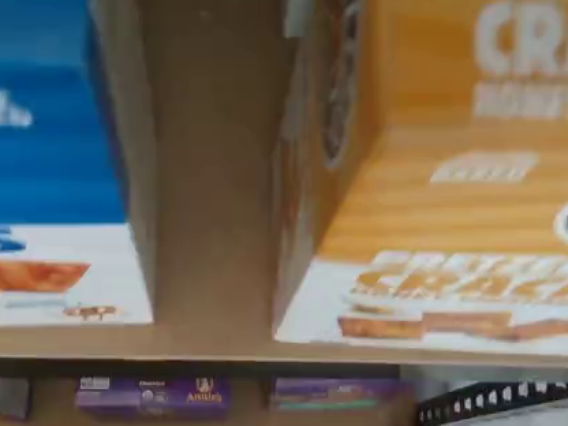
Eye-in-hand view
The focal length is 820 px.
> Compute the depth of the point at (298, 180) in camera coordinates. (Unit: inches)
9.0 in.
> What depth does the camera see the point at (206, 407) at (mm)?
755 mm.
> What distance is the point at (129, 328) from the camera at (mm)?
315 mm.
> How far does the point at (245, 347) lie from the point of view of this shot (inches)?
12.5 in.
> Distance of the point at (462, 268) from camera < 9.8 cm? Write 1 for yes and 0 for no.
0
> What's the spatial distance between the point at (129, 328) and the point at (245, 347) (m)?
0.045 m.
